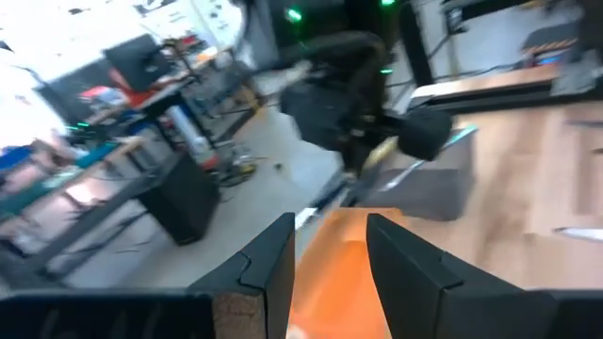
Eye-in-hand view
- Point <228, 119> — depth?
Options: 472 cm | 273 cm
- 472 cm
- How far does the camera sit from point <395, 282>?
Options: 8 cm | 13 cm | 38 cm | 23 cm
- 8 cm
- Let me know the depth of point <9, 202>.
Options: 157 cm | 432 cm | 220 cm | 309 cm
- 220 cm
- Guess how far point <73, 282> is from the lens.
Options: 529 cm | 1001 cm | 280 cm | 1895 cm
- 280 cm
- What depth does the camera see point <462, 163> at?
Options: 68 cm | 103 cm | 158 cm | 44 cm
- 44 cm
